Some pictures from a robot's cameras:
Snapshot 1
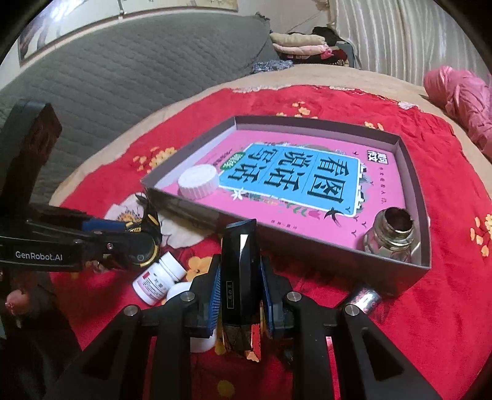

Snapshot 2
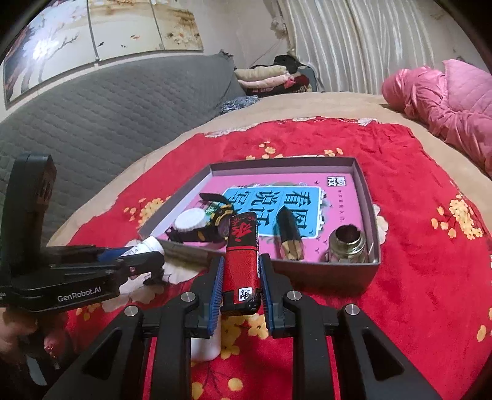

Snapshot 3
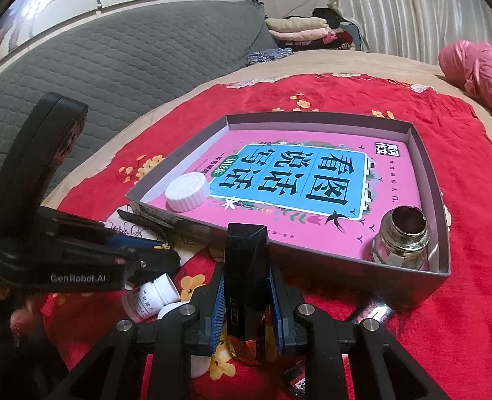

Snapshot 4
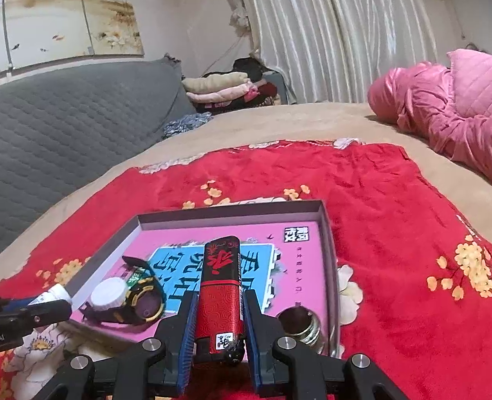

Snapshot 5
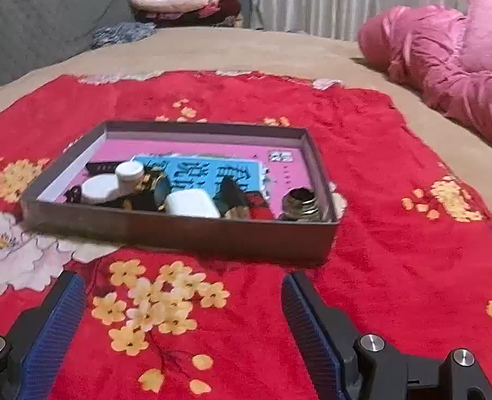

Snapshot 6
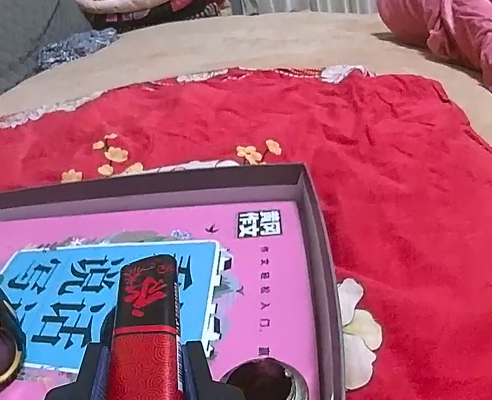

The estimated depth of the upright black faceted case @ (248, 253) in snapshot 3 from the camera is 9.5 cm.
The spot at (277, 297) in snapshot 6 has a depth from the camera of 21.8 cm.
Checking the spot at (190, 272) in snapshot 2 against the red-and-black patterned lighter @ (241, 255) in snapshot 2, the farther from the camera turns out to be the spot at (190, 272) in snapshot 2.
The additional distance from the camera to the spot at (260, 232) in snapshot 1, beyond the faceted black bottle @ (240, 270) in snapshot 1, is 4.0 cm.
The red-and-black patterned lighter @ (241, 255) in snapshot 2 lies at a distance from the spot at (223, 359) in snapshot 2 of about 10.5 cm.
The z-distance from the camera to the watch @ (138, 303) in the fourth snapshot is 18.9 cm.
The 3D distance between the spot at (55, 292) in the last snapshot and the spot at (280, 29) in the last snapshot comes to 115.1 cm.
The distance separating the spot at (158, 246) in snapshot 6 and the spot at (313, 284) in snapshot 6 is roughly 11.4 cm.
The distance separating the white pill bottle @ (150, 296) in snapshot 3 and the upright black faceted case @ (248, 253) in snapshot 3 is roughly 9.6 cm.
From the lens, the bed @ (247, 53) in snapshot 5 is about 111.6 cm away.
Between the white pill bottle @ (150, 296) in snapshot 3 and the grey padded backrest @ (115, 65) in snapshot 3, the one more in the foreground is the white pill bottle.
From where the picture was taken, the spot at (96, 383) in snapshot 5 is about 17.5 cm away.
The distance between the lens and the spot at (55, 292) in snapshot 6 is 23.0 cm.
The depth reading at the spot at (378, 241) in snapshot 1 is 10.8 cm.
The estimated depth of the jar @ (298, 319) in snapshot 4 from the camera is 14.9 cm.
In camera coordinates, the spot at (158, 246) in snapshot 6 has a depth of 26.9 cm.
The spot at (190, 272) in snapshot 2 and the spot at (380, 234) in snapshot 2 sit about 23.5 cm from each other.
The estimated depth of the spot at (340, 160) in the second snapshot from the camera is 29.5 cm.
